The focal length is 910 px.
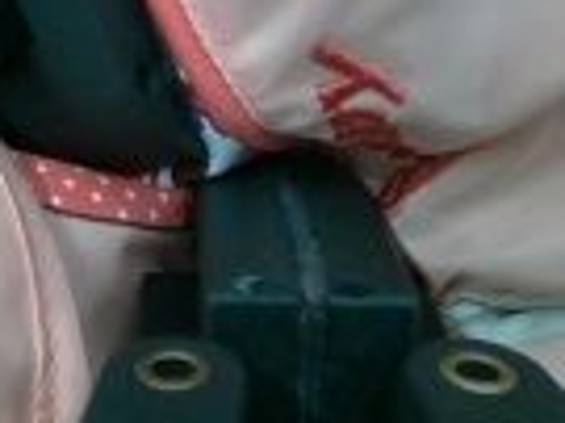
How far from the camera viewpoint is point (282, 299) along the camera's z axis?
0.074 m

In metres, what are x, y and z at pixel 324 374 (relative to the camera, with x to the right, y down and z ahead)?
(0.003, 0.013, 0.076)

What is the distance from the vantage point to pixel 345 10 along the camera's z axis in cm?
10.1

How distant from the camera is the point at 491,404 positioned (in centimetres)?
6.6

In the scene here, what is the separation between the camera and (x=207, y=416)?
6.4cm

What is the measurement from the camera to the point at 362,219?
0.288 ft

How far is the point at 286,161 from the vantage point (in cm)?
10.0

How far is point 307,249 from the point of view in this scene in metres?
0.082

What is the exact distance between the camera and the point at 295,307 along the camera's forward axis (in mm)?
74

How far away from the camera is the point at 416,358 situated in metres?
0.070
